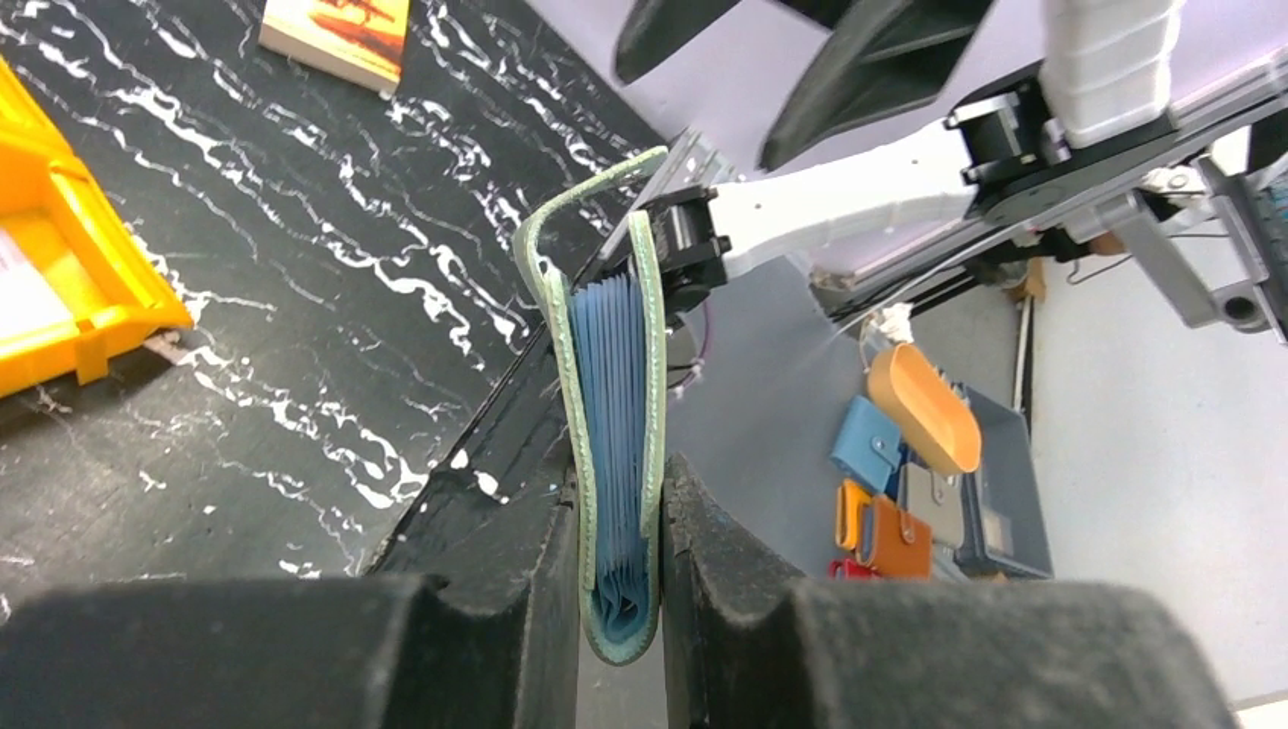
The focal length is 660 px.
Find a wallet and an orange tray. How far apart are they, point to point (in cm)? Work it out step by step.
Wallet: pixel (896, 547), depth ≈ 71.5 cm
Orange tray: pixel (910, 391), depth ≈ 82.8 cm
Difference across the image ≈ 17.9 cm
Depth difference = 82.8 − 71.5 = 11.3 cm
Straight-line distance = √(difference across the image² + depth difference²) = √(17.9² + 11.3²) = 21.2 cm
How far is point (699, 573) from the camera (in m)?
0.075
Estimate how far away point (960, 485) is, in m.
0.863
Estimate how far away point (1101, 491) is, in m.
2.530
